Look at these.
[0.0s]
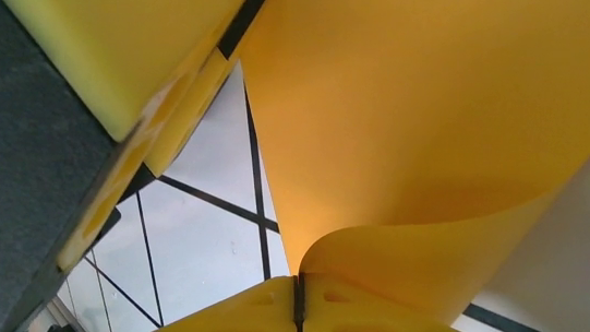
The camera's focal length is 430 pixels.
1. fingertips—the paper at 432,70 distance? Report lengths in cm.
approx. 5.6 cm
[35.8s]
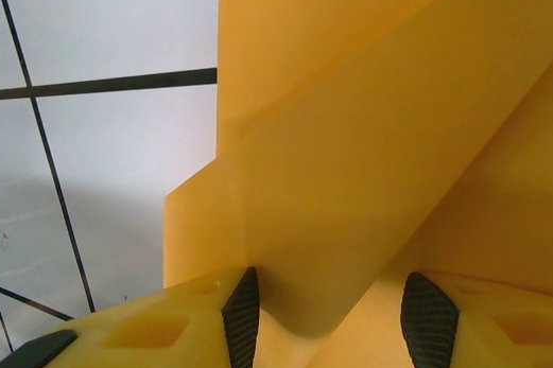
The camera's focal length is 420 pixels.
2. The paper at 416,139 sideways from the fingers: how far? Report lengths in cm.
1.3 cm right
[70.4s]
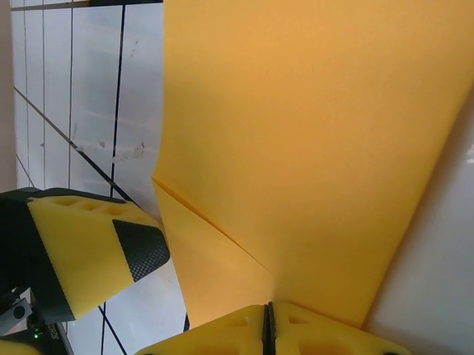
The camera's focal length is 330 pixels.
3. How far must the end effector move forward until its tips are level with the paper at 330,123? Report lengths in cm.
approx. 0.7 cm
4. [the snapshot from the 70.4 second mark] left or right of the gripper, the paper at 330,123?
right
